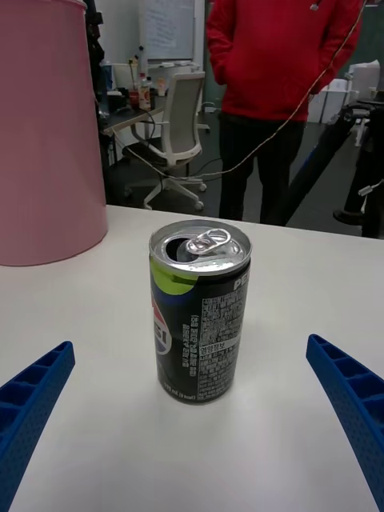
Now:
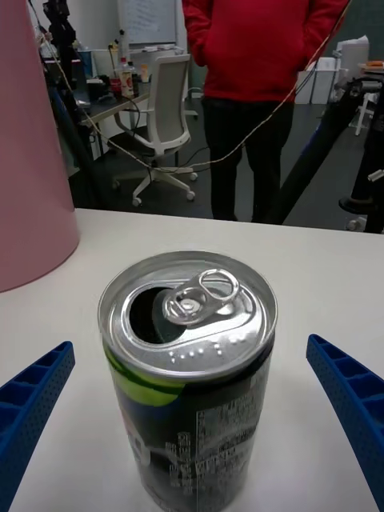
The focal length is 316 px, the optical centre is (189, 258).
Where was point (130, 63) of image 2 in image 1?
[148, 78]
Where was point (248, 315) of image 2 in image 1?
[235, 253]
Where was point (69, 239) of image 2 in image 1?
[101, 226]
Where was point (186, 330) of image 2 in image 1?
[198, 257]
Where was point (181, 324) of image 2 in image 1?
[195, 253]
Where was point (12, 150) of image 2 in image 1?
[70, 153]
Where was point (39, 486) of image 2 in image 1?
[89, 381]
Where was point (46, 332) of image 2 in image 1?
[86, 292]
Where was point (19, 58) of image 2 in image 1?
[81, 86]
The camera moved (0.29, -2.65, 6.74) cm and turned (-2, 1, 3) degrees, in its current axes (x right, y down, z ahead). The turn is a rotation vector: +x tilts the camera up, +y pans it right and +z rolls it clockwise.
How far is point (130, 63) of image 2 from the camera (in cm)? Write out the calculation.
In image 1: (148, 78)
Lens distortion: small
With the camera's turn undone = (148, 78) rotated by (2, -1, -3) degrees = (132, 65)
Parallax in x = 132 - 130 = 2 px, too small to triangulate
Estimated depth ≈ 182.2 cm
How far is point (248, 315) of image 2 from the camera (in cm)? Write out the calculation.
In image 1: (235, 253)
Lens distortion: small
With the camera's turn undone = (235, 253) rotated by (2, -1, -3) degrees = (229, 240)
Parallax in y = 240 - 315 = -75 px
Pixels from centre = 240 - 258 = -18 px
Depth = (focal length × move down - pixels from centre × move ahead) / parallax = (316 × (-2.65) - (-18) × 6.74) / (-75) = (-837.4 - (-121.32)) / (-75) = -716.08 / (-75) = 9.5 cm
